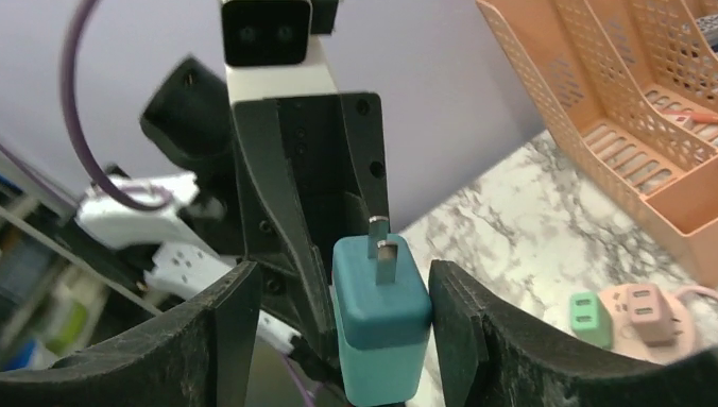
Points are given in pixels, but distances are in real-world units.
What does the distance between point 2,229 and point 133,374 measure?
113.79 inches

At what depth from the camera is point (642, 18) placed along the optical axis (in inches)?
22.87

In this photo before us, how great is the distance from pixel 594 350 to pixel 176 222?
37.6 cm

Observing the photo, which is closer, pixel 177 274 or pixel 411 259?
pixel 411 259

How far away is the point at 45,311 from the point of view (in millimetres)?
2236

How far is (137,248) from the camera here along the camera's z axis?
0.526m

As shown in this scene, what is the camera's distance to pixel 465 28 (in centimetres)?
70.2

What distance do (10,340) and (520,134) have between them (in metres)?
2.247

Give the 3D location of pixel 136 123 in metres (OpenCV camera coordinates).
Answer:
(-0.339, -0.121, 0.707)

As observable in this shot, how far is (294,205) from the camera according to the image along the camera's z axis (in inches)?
7.80

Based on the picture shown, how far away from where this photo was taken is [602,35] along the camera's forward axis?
513 millimetres

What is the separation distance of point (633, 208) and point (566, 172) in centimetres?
16.2

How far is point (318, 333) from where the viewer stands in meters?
0.173

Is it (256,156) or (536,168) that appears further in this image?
(536,168)

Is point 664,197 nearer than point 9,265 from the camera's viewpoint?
Yes

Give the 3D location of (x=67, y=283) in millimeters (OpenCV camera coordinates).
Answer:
(-1509, 412, 2384)

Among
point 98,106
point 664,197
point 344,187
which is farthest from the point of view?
point 98,106

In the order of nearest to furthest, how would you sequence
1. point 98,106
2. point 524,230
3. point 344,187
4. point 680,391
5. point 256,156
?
1. point 680,391
2. point 256,156
3. point 344,187
4. point 524,230
5. point 98,106

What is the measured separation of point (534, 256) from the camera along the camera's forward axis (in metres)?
0.602

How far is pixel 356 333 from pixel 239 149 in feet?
0.373

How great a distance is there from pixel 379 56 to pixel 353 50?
42mm

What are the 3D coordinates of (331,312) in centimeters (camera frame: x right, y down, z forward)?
(-1.0, 4.1, 17.2)

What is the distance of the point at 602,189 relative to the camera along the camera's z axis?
0.591 m
